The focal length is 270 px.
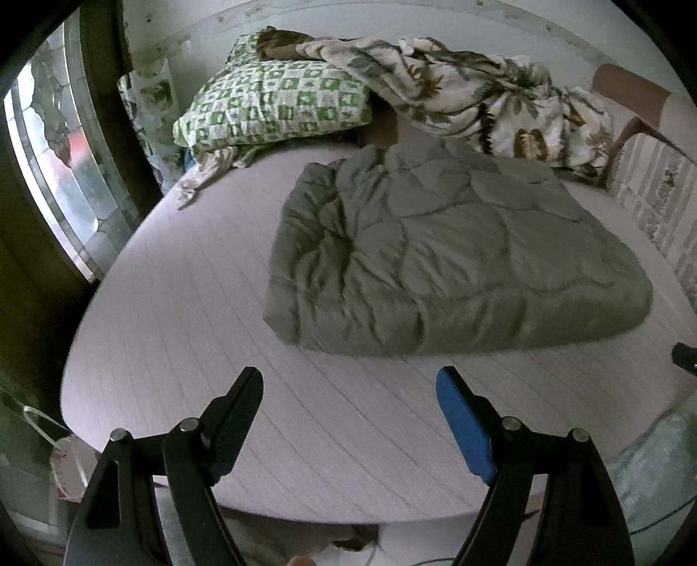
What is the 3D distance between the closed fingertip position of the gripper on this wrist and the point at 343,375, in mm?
115

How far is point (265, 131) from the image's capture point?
530 mm

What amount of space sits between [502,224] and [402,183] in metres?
0.12

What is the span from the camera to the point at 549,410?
0.643 feet

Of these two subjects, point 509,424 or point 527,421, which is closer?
point 509,424

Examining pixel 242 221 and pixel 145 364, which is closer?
pixel 145 364

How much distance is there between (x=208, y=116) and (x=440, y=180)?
23.75 inches

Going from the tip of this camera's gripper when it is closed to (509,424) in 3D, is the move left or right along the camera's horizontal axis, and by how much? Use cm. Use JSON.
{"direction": "right", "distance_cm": 5.2}

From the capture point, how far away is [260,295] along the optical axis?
297 millimetres

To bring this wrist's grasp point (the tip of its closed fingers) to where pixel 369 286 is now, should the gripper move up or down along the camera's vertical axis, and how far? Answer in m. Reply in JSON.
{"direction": "up", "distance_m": 0.045}

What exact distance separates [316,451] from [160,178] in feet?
3.31

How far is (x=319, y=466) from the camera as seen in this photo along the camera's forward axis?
7.52 inches

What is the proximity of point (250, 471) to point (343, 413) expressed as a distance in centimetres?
9.9

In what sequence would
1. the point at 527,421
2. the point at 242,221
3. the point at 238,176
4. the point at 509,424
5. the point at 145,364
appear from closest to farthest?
the point at 509,424, the point at 527,421, the point at 145,364, the point at 242,221, the point at 238,176

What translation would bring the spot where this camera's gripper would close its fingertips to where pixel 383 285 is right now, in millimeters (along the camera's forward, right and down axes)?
(77, 27, -46)

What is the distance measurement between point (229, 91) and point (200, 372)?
2.173ft

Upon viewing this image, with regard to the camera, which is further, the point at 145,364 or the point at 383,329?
the point at 145,364

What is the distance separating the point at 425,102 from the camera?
505 millimetres

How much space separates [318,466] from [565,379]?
264 mm

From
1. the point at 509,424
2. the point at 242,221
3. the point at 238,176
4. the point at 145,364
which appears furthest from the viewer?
the point at 238,176

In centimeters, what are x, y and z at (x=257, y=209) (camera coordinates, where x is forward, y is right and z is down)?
(43.1, -15.6, -15.7)

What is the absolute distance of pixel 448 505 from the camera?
0.530 ft

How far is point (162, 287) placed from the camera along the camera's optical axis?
32.9cm

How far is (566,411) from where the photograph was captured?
19.1 cm

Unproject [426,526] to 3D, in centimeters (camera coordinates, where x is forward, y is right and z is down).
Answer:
(15.3, 6.3, 18.1)

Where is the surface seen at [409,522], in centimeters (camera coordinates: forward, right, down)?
(15.7, 4.9, 17.7)

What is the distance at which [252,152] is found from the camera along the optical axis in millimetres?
571
